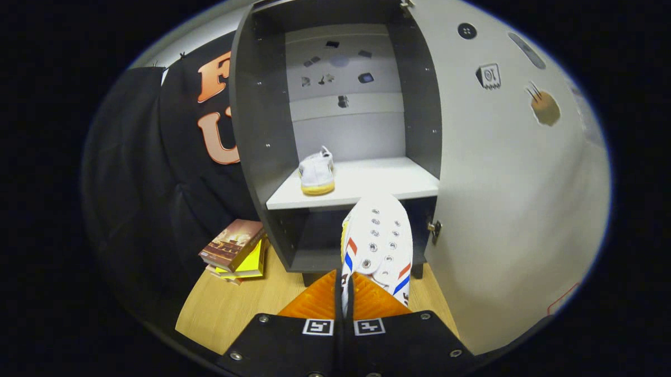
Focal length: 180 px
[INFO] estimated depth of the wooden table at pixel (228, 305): 0.360 m
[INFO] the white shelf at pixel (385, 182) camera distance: 0.386 m
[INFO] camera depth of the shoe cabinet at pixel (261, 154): 0.357 m
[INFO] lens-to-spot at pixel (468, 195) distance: 0.223 m
